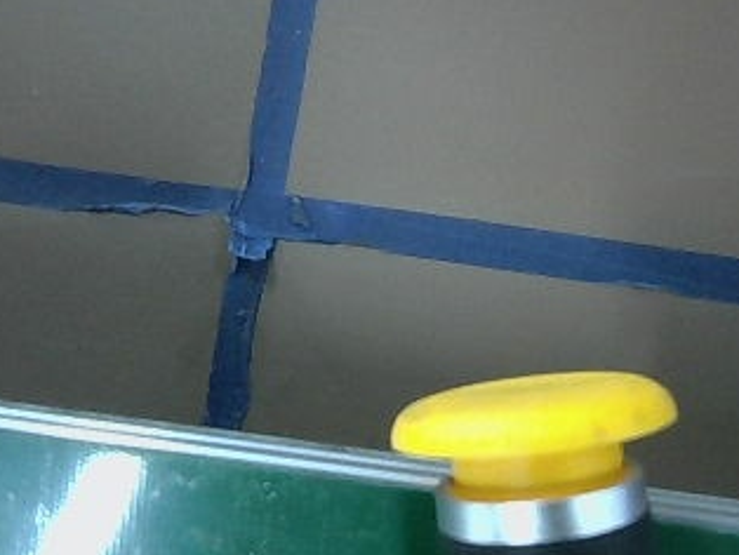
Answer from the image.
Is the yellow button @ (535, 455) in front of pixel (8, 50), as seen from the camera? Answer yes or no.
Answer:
Yes.
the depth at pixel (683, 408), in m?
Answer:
0.237
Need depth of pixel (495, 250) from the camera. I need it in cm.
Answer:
24.4
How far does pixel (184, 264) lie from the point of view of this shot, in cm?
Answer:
25.1
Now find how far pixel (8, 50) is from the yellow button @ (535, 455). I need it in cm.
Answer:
17.1
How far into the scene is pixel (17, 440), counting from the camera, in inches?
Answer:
7.1
